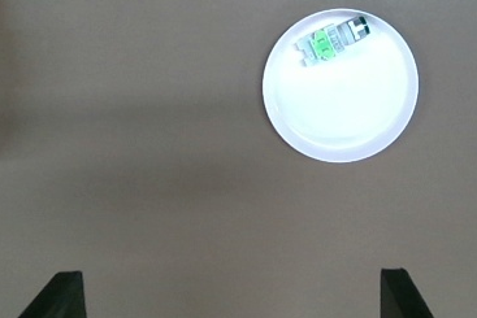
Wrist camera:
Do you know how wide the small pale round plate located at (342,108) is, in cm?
Approx. 18.5 centimeters

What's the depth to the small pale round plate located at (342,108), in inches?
Approx. 24.3 inches

